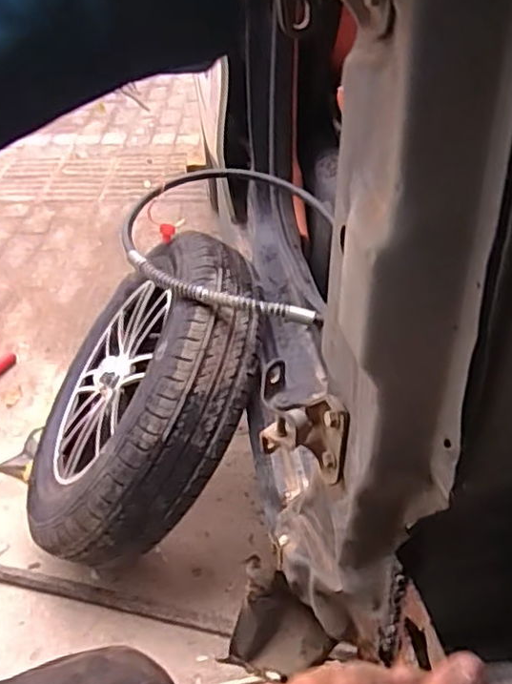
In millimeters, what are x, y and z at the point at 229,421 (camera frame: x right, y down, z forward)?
(-34, 102, 838)

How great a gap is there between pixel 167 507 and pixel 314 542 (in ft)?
0.85

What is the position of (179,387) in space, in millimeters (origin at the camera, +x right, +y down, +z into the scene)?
(-94, 56, 803)

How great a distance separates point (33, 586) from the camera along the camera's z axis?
1016 mm

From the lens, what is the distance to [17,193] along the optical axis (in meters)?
2.26

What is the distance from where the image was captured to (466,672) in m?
0.31

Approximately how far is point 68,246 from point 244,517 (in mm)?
1133

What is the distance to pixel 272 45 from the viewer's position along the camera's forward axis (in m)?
1.00

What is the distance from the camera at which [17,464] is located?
127.1 centimetres

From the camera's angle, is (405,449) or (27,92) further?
(405,449)

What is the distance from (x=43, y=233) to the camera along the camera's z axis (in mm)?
2030

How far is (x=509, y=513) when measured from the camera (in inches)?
20.68

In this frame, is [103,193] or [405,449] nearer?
[405,449]

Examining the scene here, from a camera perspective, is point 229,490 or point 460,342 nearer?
point 460,342

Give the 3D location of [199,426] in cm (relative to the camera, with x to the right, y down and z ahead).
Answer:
(-7.0, 10.6, 81.4)

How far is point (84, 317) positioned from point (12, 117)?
1.43 m

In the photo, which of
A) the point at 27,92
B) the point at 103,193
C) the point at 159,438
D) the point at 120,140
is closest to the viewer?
the point at 27,92

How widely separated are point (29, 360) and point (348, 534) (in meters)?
1.18

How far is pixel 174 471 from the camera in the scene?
32.08 inches

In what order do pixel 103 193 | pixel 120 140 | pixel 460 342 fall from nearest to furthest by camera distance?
1. pixel 460 342
2. pixel 103 193
3. pixel 120 140

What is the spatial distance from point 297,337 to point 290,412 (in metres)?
0.38

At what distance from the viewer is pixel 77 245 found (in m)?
1.93

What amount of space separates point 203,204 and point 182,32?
1920 millimetres
